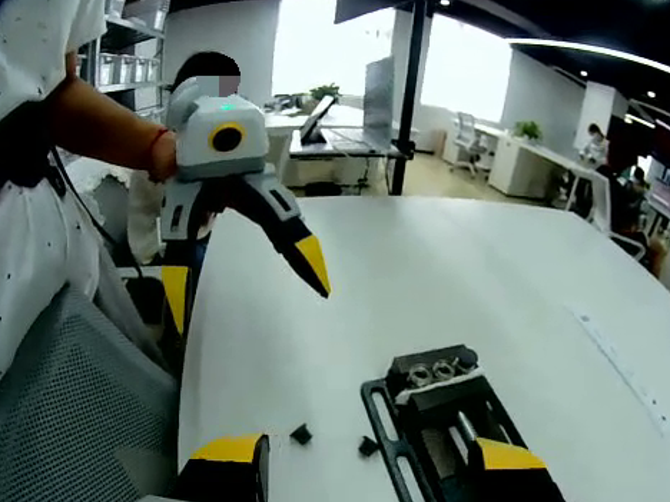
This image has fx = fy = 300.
1. Say the depth of point (444, 183). Roughly is fine.
About 3350mm.
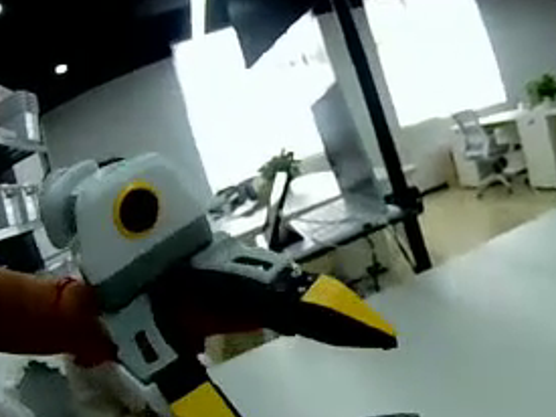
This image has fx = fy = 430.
2. Say the depth of point (134, 296). Roughly is fine.
About 226mm.
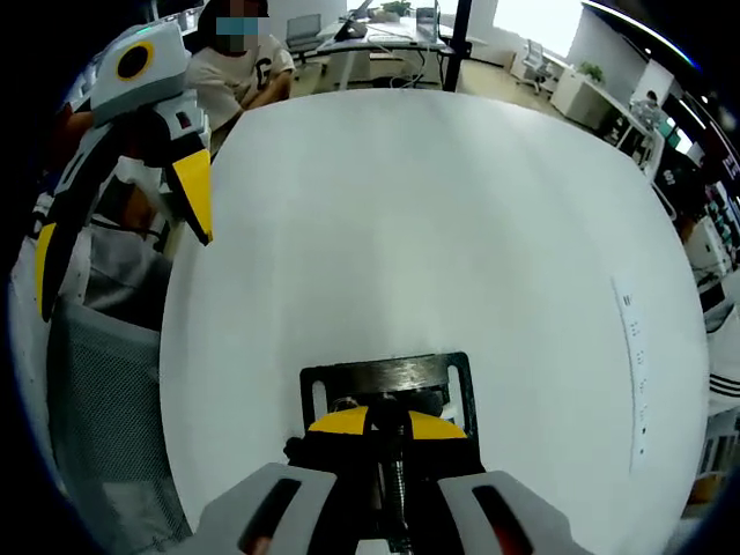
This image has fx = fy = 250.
3. Say the depth of point (369, 354). Roughly is fine.
About 193mm.
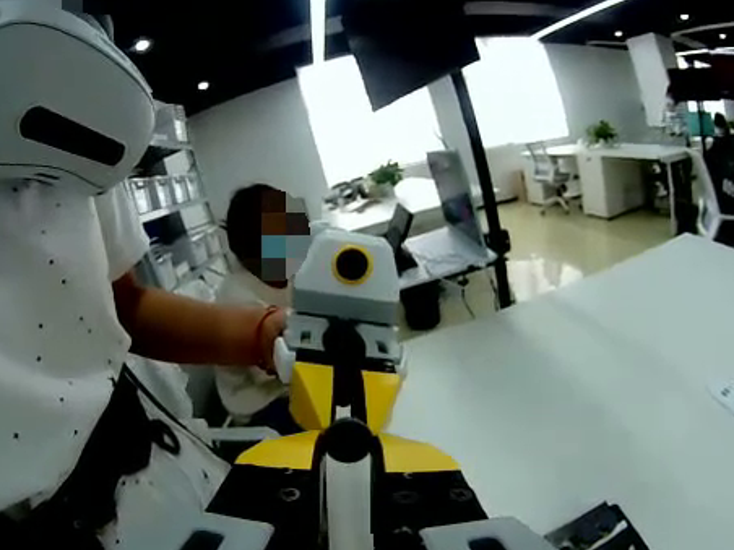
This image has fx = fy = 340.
4. Say the depth of point (146, 343). Roughly is fine.
About 338mm.
